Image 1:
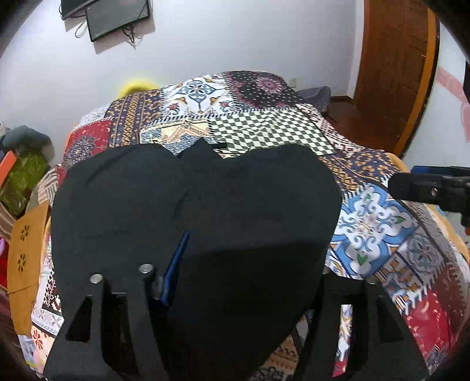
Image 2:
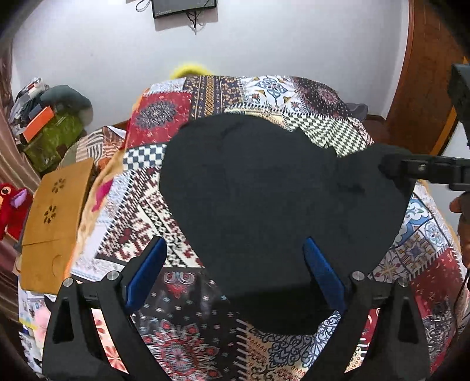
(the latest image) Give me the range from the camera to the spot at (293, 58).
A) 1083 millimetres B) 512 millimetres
A)
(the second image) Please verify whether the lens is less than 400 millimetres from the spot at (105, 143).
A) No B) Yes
A)
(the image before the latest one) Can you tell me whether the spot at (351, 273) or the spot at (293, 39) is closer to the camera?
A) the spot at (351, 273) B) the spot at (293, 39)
A)
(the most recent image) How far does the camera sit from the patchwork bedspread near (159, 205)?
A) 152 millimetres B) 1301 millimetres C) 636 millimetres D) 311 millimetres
D)
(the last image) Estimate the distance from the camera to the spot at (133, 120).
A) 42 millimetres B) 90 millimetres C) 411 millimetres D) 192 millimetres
C)
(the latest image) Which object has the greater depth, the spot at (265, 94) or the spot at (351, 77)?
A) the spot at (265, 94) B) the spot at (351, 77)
B)
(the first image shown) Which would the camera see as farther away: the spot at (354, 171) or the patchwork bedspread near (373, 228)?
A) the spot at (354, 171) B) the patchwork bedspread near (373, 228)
A)
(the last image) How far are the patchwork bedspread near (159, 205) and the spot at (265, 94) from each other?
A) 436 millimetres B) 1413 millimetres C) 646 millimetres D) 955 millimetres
A)
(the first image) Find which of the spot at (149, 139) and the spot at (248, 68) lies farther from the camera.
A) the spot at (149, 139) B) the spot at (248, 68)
B)
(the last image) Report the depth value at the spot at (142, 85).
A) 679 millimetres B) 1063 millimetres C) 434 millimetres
B)
